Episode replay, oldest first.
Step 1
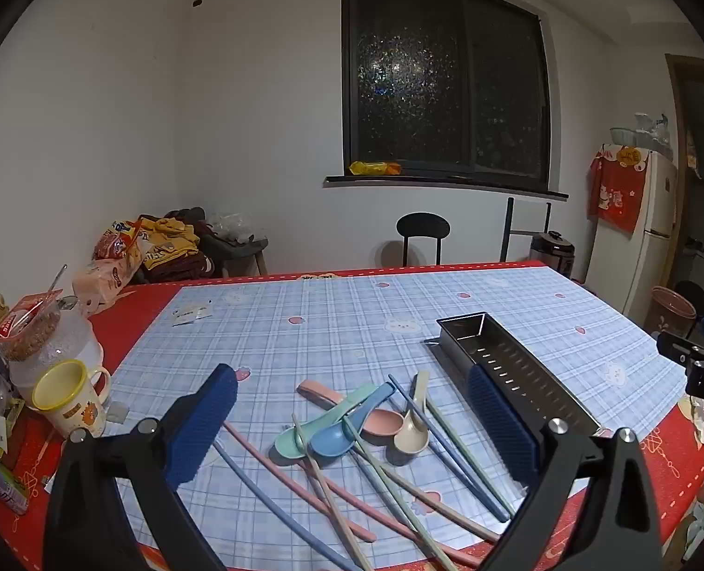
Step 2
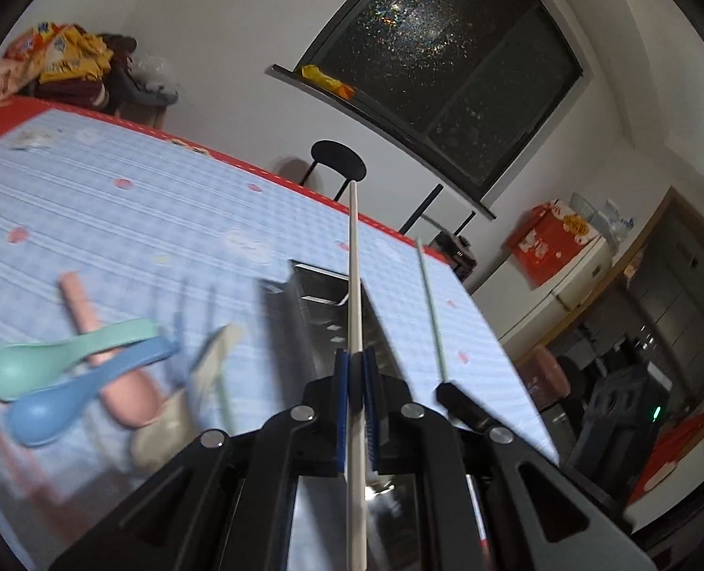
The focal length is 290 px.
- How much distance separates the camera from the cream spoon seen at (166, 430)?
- 12.8 cm
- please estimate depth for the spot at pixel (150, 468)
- 10.3 cm
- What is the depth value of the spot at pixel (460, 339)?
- 48.5 cm
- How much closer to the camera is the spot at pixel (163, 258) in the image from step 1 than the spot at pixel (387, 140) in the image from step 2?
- 47.1 cm
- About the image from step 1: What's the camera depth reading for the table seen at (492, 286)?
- 62.5 cm
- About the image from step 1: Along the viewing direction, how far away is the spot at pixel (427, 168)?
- 143.5 cm
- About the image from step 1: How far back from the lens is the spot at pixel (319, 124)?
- 120.2 cm
